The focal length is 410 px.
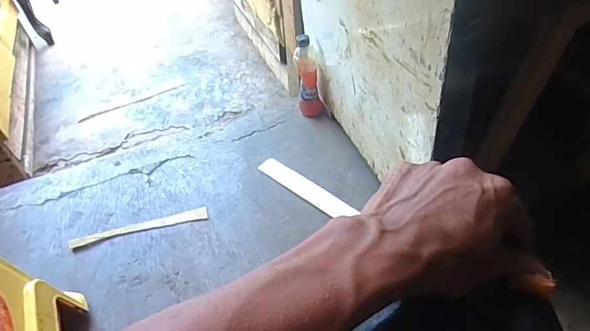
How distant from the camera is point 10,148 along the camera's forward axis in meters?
1.087

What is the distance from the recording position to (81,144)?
1.264 m

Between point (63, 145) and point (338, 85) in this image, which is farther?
point (63, 145)

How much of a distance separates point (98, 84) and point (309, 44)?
90.6 centimetres

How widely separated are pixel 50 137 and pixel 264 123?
2.427ft

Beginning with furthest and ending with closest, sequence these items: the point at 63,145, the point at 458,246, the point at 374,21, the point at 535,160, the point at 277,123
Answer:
the point at 63,145 > the point at 277,123 > the point at 535,160 > the point at 374,21 > the point at 458,246

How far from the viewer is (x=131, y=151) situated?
1.046 m

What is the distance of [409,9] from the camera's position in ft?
1.780

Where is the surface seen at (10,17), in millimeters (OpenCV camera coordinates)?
(-1024, -531, 1463)

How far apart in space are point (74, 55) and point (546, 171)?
1.673m

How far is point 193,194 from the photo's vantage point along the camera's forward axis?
928 mm

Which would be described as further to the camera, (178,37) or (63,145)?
(178,37)

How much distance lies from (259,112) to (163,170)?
305 mm

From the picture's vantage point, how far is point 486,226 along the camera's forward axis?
0.228 meters

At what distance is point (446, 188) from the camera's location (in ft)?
0.796

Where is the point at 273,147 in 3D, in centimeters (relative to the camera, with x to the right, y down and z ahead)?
(-5.3, -4.4, 101.6)

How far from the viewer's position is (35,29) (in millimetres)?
1659

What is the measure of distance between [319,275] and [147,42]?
1695mm

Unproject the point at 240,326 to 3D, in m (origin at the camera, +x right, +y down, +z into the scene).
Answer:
(-0.021, 0.063, 0.160)

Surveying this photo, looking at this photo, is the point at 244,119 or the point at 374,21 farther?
the point at 244,119

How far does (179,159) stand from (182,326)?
0.896 m

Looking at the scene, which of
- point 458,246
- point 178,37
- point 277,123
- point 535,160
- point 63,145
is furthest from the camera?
point 178,37

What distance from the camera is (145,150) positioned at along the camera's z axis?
1.047 metres
